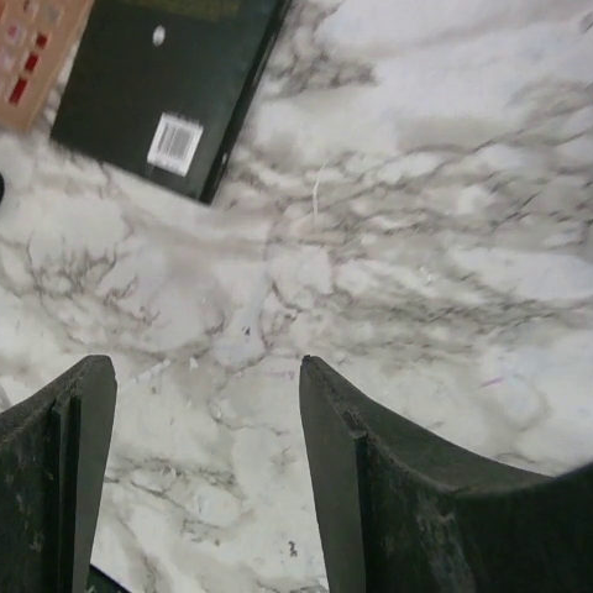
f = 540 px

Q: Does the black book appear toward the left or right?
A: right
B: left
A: B
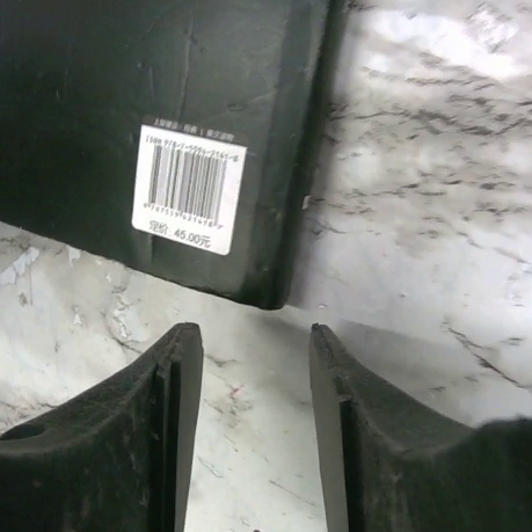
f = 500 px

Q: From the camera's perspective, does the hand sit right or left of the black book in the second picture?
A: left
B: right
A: B
